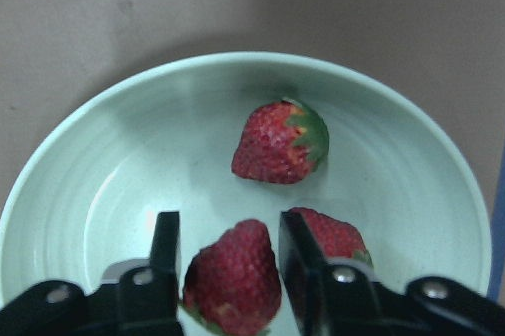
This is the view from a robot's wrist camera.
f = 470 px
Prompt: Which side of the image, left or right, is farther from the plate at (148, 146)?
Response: right

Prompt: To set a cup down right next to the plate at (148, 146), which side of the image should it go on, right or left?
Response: left

